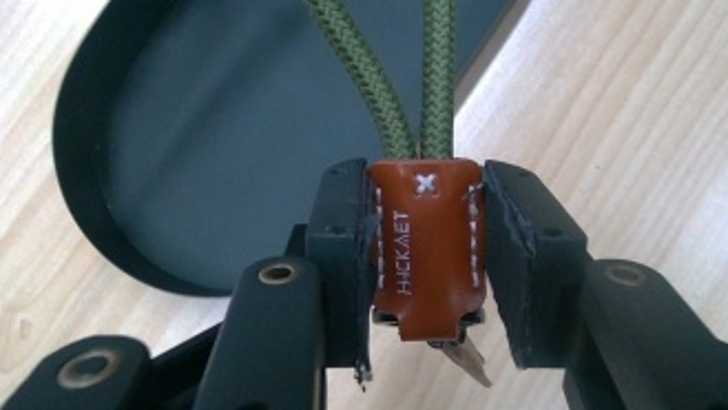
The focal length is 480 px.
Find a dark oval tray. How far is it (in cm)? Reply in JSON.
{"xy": [209, 116], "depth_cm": 24.5}
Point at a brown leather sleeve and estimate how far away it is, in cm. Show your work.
Position in the image: (425, 193)
Endpoints: (426, 161), (431, 341)
Size in pixels = √((431 - 426)² + (341 - 161)²) = 180 px
Physical size ≈ 3.9 cm
Depth = focal length · physical size / size in pixels = 480 · 3.9 / 180 = 10.4 cm
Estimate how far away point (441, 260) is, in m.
0.102
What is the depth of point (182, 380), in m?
0.070
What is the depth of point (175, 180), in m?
0.243
